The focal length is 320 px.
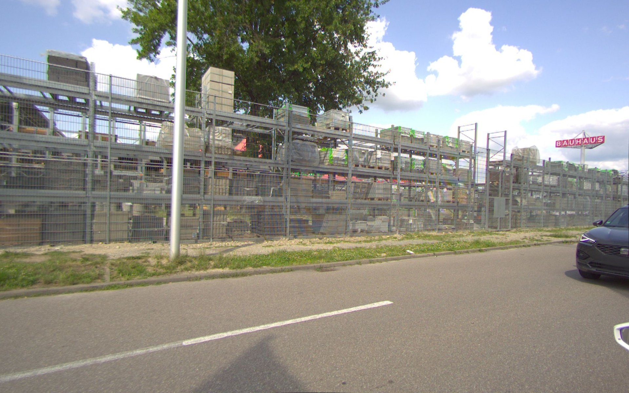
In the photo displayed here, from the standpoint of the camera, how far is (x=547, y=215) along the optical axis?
2199 centimetres

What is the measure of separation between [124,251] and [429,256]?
781cm

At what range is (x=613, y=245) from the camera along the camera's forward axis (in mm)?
6446

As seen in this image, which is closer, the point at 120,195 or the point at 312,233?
the point at 120,195

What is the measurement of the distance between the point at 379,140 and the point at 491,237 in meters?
5.68

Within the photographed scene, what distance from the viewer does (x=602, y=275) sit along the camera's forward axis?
6.96 meters

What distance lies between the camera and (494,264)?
314 inches

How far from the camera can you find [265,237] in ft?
33.6

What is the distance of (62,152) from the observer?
884 cm

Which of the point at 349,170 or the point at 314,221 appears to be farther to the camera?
the point at 314,221

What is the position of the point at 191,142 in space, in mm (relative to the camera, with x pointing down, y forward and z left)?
(-1601, 9500, 3708)

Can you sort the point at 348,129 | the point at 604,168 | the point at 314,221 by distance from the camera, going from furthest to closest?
the point at 604,168
the point at 314,221
the point at 348,129

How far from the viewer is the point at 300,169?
42.0 ft

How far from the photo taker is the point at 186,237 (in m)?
9.73

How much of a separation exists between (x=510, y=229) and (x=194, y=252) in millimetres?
16514

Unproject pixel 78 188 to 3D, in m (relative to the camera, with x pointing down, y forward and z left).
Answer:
(-0.25, 7.94, 5.87)

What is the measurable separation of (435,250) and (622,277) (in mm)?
4147

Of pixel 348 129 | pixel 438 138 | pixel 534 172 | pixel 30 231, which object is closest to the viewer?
pixel 30 231

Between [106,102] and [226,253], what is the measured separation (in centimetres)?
459

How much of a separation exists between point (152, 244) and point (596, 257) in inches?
397

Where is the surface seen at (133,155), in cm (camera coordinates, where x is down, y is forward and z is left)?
(-125, 968, 551)

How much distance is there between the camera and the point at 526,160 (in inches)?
800

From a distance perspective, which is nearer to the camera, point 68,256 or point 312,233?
point 68,256
